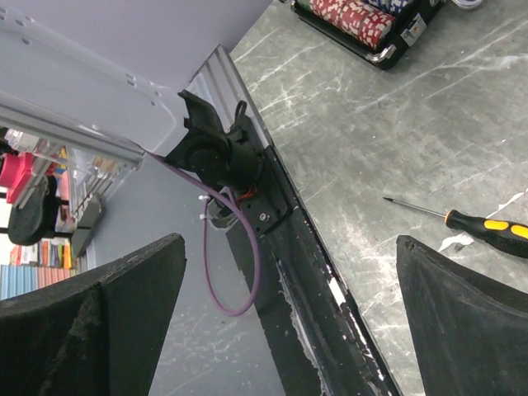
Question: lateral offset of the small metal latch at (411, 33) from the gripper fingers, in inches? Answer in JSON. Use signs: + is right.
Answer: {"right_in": 4.8}

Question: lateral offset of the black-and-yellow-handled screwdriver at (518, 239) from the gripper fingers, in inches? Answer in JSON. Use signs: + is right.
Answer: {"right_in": 6.9}

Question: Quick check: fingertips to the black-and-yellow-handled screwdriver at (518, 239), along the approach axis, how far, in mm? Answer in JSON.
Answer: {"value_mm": 73}

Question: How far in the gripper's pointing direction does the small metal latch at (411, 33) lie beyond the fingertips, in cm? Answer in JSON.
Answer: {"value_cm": 30.5}

